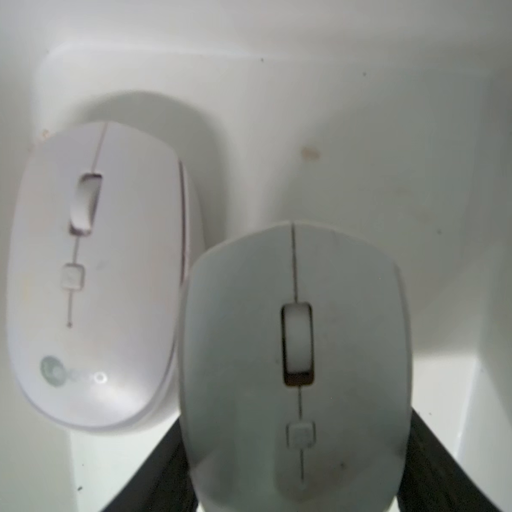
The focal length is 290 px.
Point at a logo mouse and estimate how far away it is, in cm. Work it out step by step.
Location: (91, 275)
Edge pixels: (67, 428), (120, 123)
Size in pixels = sqrt((120 - 67)**2 + (428 - 123)**2) = 310 px
True size ~ 8.9 cm
Distance = focal length * true size / size in pixels = 290 * 8.9 / 310 = 8.3 cm
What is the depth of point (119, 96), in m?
0.098
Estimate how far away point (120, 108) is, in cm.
9.9
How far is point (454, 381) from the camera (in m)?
0.111
